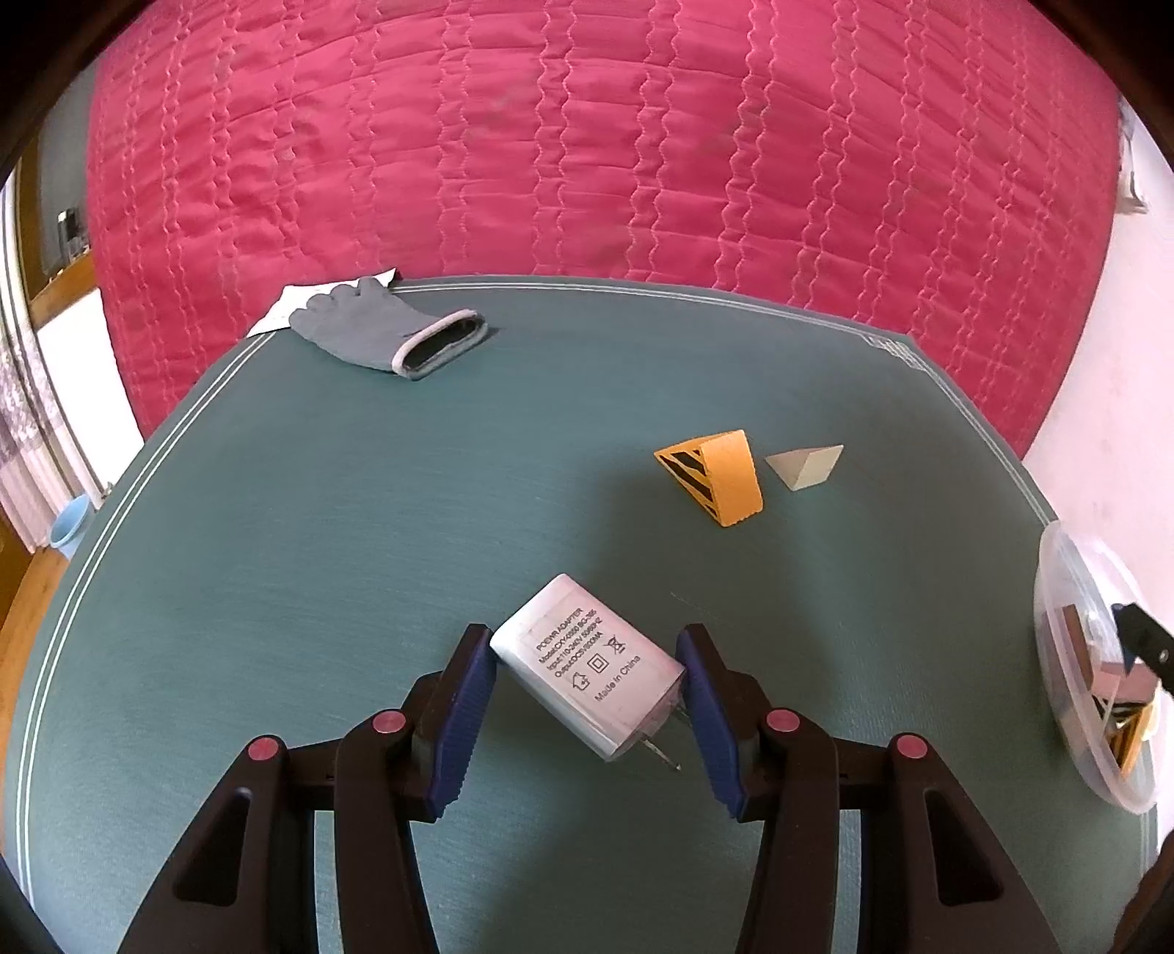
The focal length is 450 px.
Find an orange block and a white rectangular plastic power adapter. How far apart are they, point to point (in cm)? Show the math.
Orange block: at (715, 468), depth ~ 20.3 cm
White rectangular plastic power adapter: at (609, 684), depth ~ 10.2 cm
Difference in the image plane ~ 8.2 cm
Depth difference = 20.3 - 10.2 = 10.1 cm
Straight-line distance = sqrt(difference in the image plane**2 + depth difference**2) = sqrt(8.2**2 + 10.1**2) = 13.0 cm
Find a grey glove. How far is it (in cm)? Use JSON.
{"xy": [365, 326], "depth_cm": 29.2}
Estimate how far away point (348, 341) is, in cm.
28.3
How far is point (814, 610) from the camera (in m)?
0.178
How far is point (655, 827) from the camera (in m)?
0.118
